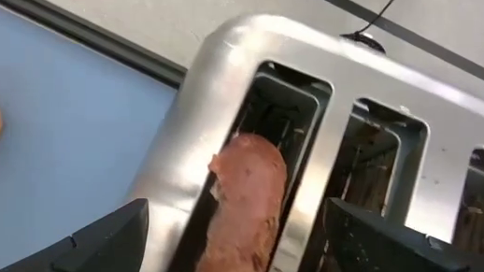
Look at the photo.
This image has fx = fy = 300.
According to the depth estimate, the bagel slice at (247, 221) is 10 cm from the camera.
